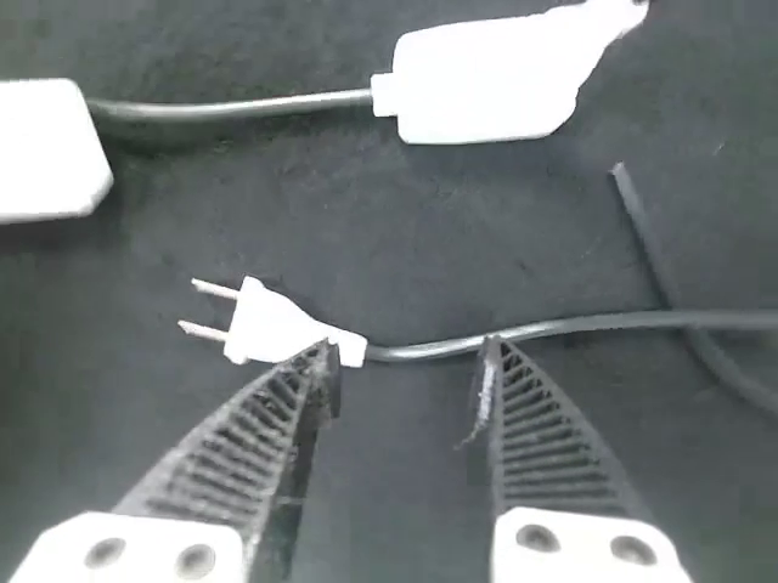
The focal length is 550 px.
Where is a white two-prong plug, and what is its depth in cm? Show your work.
Location: (271, 328)
Edges: (257, 359), (290, 299)
Size in the image = √((290 - 257)² + (359 - 299)²) = 68 px
Physical size ≈ 2.1 cm
Depth = focal length · physical size / size in the image = 550 · 2.1 / 68 = 17.0 cm
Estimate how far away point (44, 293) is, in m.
0.171
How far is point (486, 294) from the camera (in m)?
0.171
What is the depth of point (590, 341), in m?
0.171
